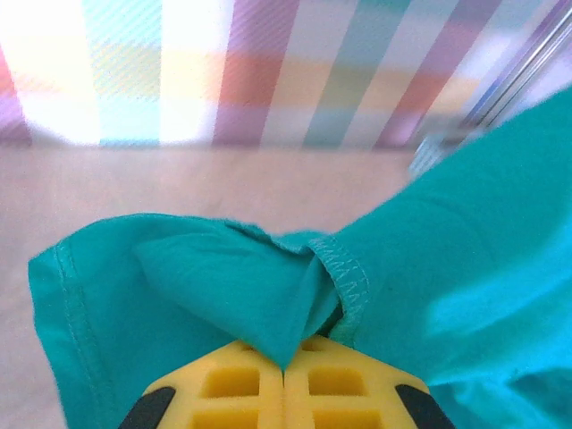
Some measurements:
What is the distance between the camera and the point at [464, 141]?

approx. 73 cm

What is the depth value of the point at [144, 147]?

approx. 56 cm

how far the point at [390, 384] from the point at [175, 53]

approx. 50 cm

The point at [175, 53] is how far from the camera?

approx. 47 cm

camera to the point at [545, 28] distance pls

approx. 64 cm

